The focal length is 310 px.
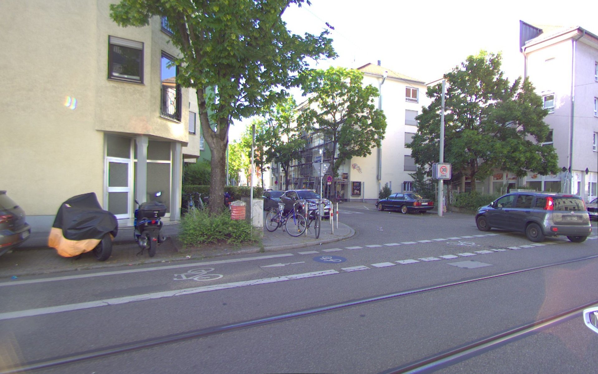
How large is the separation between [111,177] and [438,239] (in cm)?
1133

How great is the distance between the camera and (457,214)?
1828 cm

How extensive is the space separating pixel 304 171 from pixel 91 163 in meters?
36.5

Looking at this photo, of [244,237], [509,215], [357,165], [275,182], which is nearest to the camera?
[244,237]

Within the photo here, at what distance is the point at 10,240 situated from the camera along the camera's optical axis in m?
5.92

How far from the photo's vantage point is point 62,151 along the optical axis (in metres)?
8.82

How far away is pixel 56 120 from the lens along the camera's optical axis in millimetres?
8740

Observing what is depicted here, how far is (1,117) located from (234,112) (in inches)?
252

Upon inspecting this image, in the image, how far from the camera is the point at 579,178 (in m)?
24.3

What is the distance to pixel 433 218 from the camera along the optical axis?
1534 cm

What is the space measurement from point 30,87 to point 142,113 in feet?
9.12

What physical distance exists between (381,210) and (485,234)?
10.3 metres

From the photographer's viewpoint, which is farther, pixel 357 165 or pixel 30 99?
pixel 357 165

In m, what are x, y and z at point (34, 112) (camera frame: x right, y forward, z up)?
(-7.41, 8.50, 2.06)

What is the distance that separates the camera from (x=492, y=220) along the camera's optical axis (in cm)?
1115

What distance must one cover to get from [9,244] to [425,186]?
80.4 ft

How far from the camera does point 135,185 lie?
980cm

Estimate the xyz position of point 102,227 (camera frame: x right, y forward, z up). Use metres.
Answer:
(-3.97, 6.11, -0.74)

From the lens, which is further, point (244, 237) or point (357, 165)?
point (357, 165)

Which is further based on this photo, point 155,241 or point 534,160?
point 534,160

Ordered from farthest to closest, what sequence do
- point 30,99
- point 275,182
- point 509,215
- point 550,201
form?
point 275,182
point 509,215
point 550,201
point 30,99

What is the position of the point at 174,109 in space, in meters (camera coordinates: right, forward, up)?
(-4.43, 10.75, 2.68)

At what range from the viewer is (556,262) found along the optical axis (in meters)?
6.48
